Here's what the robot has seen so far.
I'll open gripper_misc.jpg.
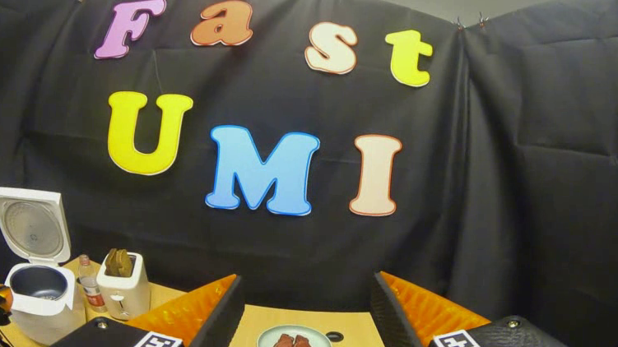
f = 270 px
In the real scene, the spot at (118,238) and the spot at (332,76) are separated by 1.038 metres, point to point.
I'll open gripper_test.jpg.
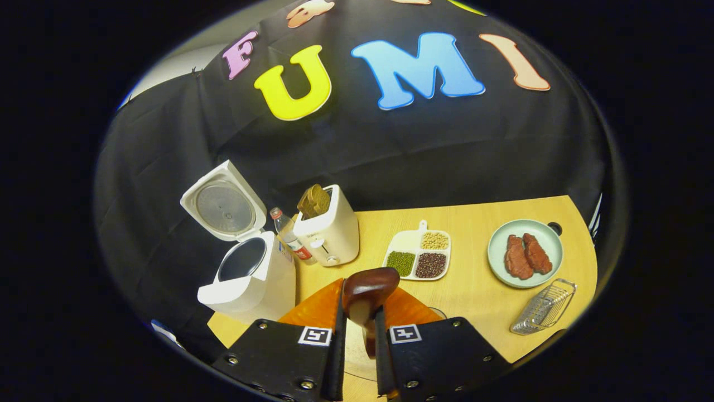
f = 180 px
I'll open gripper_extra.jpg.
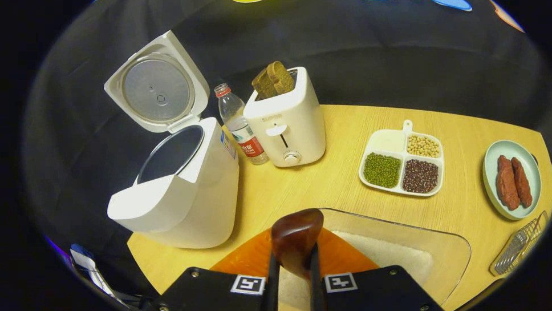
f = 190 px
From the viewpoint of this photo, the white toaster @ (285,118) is 0.304 metres away.
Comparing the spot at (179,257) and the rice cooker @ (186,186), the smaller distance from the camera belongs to the rice cooker @ (186,186).
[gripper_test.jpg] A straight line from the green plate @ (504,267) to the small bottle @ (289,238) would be 0.534 metres long.
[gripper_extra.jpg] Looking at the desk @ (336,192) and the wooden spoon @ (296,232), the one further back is the desk.
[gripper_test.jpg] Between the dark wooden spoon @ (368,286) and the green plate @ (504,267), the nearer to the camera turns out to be the dark wooden spoon.
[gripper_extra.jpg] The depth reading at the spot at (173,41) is 0.248 metres.
